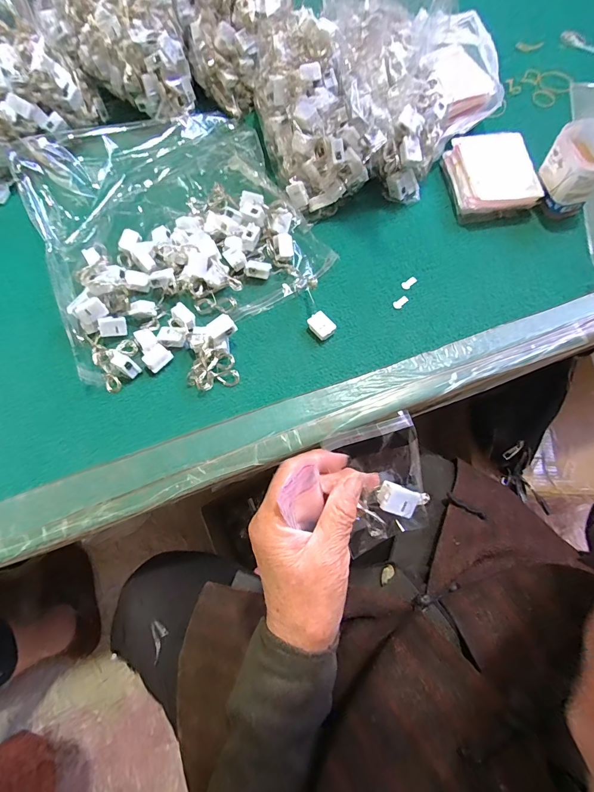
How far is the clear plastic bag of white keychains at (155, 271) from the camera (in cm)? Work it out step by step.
Endpoints: (44, 253), (336, 255)
True span ≈ 35.2 cm
Span in the image = √((336 - 44)² + (255 - 253)²) = 292 px
Focal length ≈ 360 px
Distance from the camera = focal length × true span / span in the image = 360 × 35.2 / 292 = 43.4 cm
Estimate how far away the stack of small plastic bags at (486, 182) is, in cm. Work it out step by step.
Endpoints: (478, 134), (504, 216)
True span ≈ 10.1 cm
Span in the image = √((504 - 478)² + (216 - 134)²) = 86 px
Distance from the camera = focal length × true span / span in the image = 360 × 10.1 / 86 = 42.3 cm
